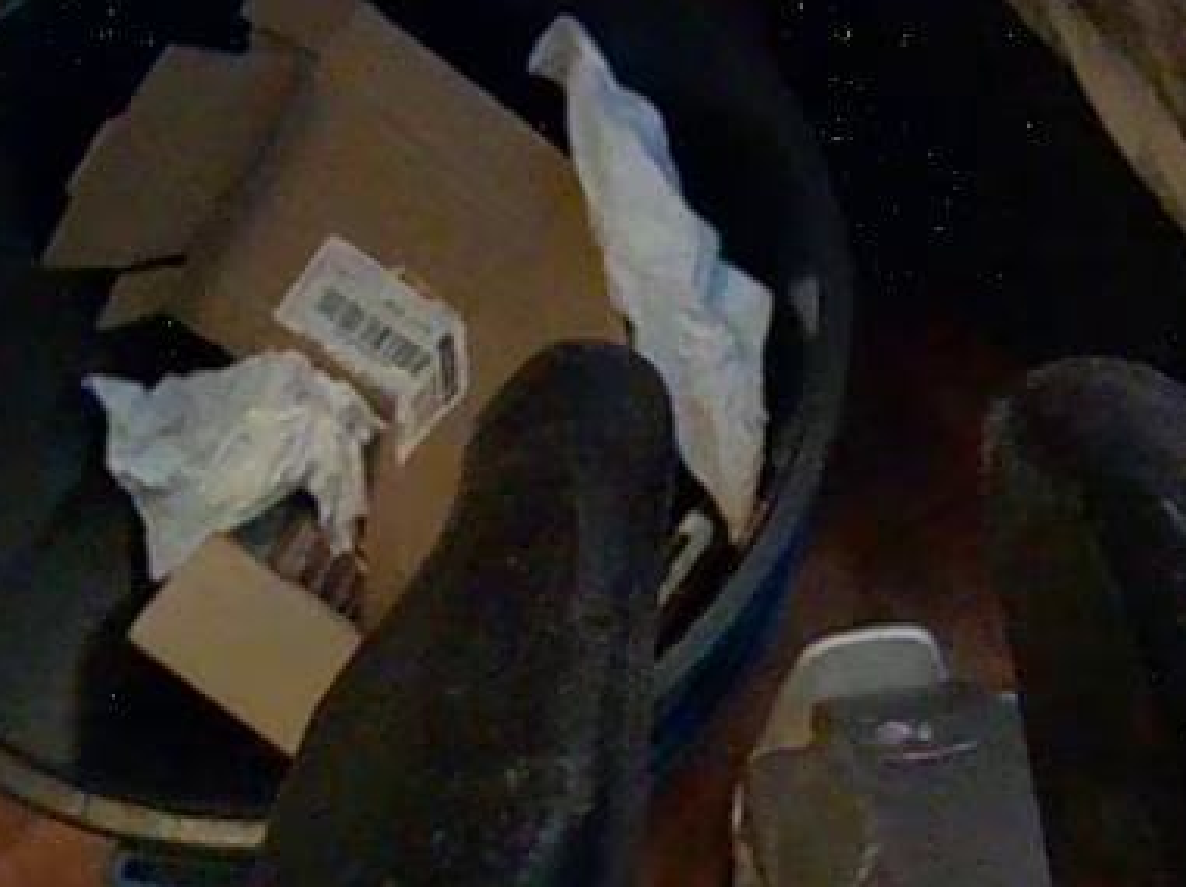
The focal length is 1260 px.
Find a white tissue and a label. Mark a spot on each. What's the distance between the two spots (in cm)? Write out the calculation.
White tissue: at (207, 446), depth ≈ 44.9 cm
Label: at (393, 331), depth ≈ 45.4 cm
Difference across the image ≈ 7.8 cm
Depth difference = 45.4 - 44.9 = 0.5 cm
Distance = sqrt(difference across the image^2 + depth difference^2) = sqrt(7.8^2 + 0.5^2) = 7.8 cm
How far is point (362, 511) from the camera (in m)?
0.455
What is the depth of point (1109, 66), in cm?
39.1
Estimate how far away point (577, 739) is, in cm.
6.2
